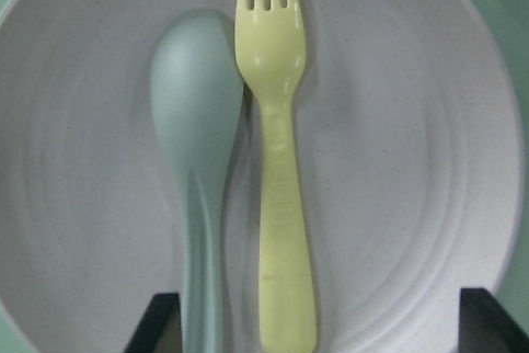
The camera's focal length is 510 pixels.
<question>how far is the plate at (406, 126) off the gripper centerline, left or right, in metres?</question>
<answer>Looks like 0.04 m right.</answer>
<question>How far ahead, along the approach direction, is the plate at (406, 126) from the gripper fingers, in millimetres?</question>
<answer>Around 50 mm forward.</answer>
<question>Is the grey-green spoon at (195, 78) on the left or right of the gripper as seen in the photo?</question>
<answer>I'd say left.</answer>
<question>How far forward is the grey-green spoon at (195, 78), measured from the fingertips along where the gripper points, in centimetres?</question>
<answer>4 cm ahead.</answer>
